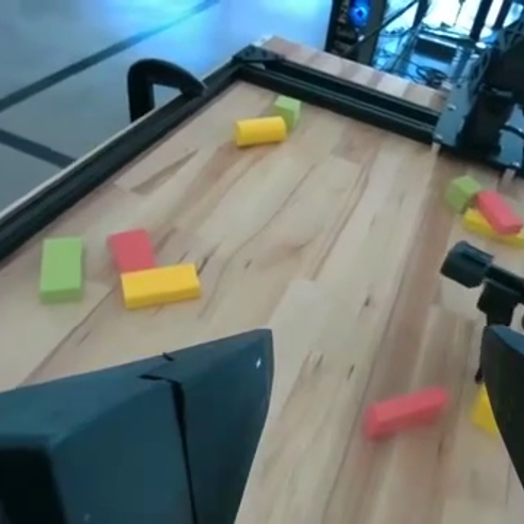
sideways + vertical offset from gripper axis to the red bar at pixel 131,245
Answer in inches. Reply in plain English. Shift 7.5 inches left and 2.7 inches down.
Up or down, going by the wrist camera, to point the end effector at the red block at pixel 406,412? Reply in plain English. Down, in its own frame.
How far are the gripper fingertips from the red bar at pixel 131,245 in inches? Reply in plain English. About 14.2 inches straight-line.
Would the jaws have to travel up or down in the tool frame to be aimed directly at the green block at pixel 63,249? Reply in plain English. You'd move down.
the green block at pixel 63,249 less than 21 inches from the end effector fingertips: Yes.
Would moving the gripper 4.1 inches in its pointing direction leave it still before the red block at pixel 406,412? Yes.
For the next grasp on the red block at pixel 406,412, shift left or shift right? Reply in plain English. That's right.
